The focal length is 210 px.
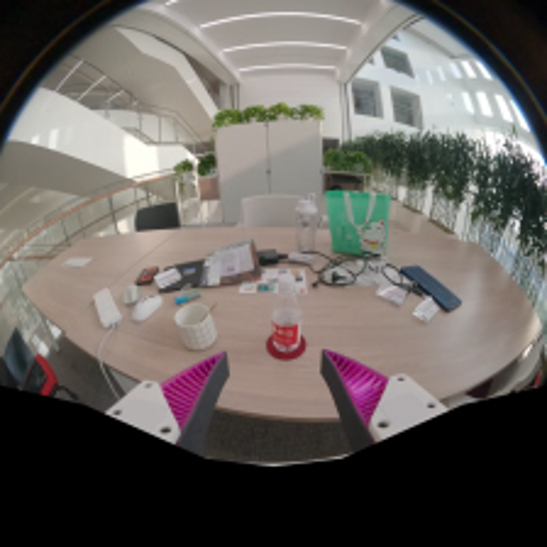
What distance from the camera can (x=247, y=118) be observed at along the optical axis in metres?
2.475

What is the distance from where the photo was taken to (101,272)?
781 millimetres

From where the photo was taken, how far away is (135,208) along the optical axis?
355.7 cm

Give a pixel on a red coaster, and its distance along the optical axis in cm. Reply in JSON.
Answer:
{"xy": [286, 355], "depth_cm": 42.7}

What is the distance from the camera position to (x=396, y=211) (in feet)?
11.801

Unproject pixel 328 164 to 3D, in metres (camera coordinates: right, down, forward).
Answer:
(0.767, -1.536, 2.713)

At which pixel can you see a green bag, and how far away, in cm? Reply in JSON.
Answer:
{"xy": [357, 220], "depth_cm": 74.6}

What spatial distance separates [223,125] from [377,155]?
340.2 centimetres

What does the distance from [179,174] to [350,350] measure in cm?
349.9

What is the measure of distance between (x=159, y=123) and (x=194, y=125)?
1527 mm

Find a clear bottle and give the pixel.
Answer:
(286, 308)

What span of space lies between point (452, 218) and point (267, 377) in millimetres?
3260

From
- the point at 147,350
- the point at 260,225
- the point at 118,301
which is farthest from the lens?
the point at 260,225

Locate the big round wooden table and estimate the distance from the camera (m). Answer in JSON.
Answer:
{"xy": [98, 274], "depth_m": 0.764}

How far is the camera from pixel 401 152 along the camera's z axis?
10.031ft

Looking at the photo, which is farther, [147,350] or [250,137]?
[250,137]

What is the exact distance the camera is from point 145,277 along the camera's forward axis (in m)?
0.693

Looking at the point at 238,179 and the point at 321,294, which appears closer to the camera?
the point at 321,294

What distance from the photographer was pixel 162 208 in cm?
155.1

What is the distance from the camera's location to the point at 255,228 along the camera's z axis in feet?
3.788

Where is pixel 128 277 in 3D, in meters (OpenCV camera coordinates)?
(-0.609, 0.021, 0.733)

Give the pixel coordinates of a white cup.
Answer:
(194, 321)
